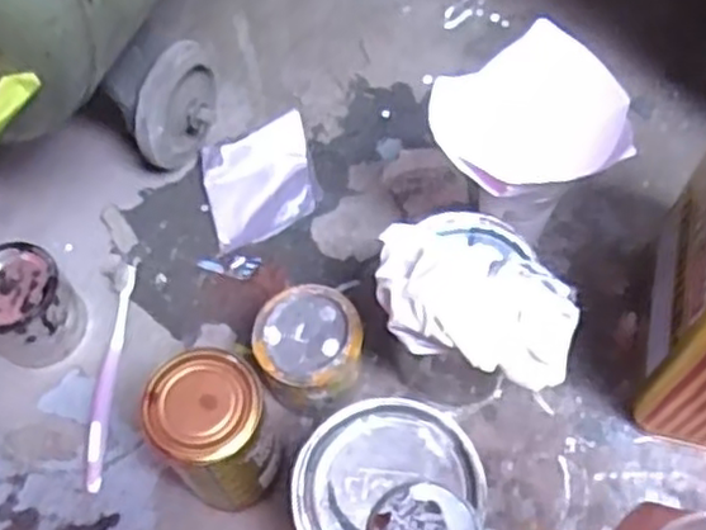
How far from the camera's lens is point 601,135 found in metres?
0.548

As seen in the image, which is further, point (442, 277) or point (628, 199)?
point (628, 199)

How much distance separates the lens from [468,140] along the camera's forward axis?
1.836ft

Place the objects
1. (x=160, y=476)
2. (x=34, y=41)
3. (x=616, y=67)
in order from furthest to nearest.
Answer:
(x=616, y=67) → (x=160, y=476) → (x=34, y=41)

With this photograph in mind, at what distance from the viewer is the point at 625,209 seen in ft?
2.288

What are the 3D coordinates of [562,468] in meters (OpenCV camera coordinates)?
(0.149, 0.145, 0.600)

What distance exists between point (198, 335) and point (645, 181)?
393 mm

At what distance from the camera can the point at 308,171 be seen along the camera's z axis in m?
0.727

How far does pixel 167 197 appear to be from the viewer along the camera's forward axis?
0.727 metres

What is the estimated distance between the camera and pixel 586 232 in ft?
2.269

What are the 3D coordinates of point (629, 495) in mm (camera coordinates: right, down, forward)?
(193, 160, 586)

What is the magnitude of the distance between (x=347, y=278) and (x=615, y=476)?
252 mm

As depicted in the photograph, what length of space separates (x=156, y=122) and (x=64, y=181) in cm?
13.6

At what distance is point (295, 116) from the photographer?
28.67 inches

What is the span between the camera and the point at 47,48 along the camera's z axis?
0.448 meters

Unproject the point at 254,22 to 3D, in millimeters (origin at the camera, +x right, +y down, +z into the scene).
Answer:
(-97, -237, 812)

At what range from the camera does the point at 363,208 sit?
0.708 m

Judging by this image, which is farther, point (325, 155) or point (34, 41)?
point (325, 155)

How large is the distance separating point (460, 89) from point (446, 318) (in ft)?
0.577

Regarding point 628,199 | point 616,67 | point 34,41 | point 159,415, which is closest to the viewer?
point 34,41

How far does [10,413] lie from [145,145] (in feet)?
0.770

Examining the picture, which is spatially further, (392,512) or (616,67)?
(616,67)

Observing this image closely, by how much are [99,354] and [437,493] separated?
0.328m
